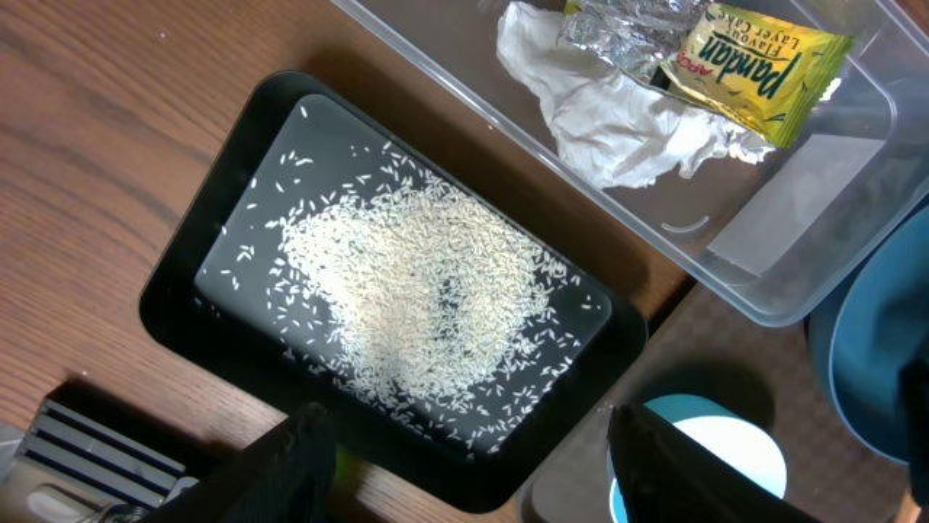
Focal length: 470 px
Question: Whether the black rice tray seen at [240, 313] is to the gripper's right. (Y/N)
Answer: N.

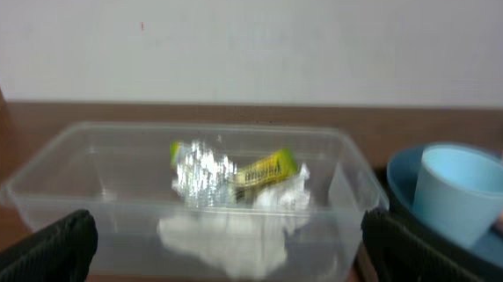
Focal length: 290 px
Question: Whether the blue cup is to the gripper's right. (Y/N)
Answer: Y.

